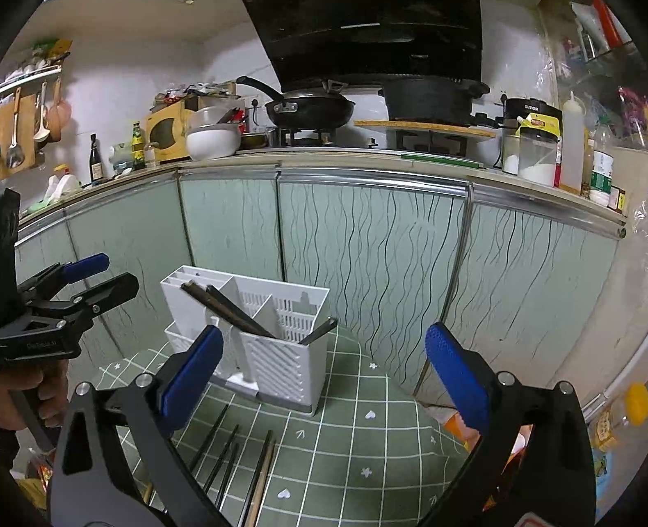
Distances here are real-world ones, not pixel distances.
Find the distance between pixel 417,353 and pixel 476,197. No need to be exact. 43 centimeters
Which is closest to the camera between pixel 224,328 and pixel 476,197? pixel 224,328
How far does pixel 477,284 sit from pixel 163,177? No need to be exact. 97 centimeters
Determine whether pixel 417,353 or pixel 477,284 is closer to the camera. pixel 477,284
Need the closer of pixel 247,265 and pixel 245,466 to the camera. pixel 245,466
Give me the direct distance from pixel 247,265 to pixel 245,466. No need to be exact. 61 centimeters
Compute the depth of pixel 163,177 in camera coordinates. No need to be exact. 71 centimeters
